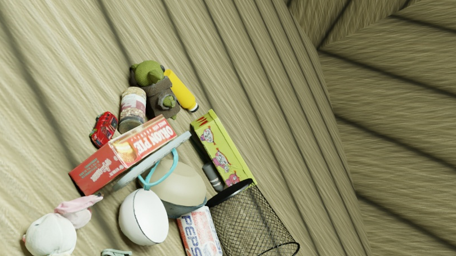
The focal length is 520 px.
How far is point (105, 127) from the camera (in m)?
1.03
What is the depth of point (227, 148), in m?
1.38
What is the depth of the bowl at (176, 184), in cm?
111.2
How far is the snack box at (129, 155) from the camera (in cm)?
100.7
